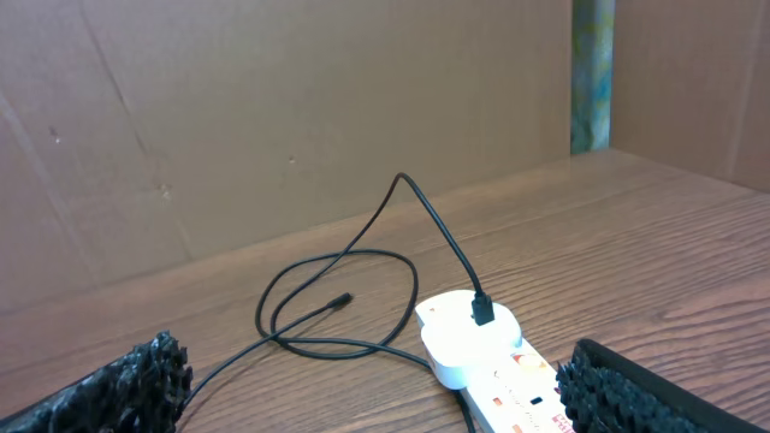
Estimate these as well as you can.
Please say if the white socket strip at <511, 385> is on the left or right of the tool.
Going by the photo, right.
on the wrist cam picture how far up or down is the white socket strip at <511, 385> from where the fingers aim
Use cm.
You need 14.3 cm down.
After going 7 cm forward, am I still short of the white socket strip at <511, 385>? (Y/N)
Y.
